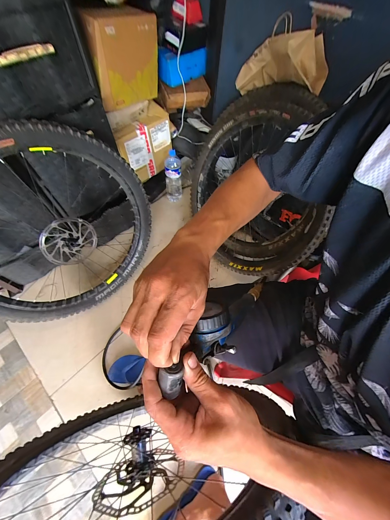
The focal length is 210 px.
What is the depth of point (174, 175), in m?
1.16
